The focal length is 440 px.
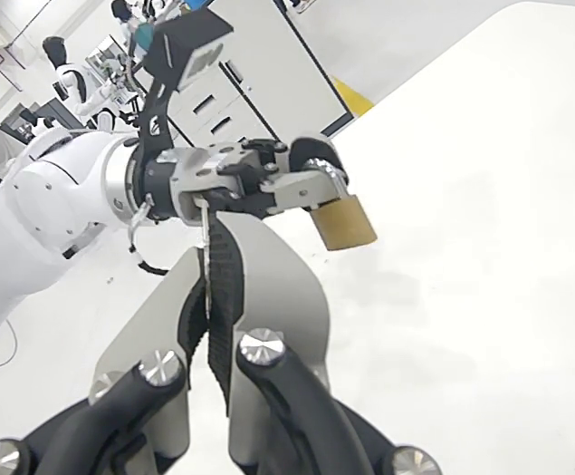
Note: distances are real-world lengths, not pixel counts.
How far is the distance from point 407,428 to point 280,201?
161 millimetres

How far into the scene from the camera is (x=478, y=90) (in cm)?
49.5

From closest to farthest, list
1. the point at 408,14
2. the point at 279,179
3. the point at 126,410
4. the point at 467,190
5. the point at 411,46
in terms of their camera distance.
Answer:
the point at 126,410 < the point at 279,179 < the point at 467,190 < the point at 411,46 < the point at 408,14

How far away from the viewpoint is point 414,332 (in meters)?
0.328

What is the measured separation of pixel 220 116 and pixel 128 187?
7.386 feet

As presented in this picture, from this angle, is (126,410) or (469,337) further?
(469,337)

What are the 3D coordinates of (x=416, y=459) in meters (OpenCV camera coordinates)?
(0.023, 0.037, 0.078)

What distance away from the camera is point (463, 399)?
27.4 cm

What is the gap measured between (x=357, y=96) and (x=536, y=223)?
245.8cm

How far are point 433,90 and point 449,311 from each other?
12.90 inches

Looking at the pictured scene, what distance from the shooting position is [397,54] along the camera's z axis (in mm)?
2657

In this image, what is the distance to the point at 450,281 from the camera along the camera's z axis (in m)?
0.343

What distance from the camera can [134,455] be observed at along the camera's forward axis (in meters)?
0.078

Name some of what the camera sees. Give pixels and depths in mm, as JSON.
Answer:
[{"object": "padlock", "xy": [343, 224], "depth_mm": 306}]

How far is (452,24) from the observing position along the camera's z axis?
2.490m

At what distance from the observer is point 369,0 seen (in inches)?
148.91

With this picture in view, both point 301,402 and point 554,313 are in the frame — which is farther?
point 554,313

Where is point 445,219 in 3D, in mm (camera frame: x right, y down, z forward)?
(133, -16, 391)
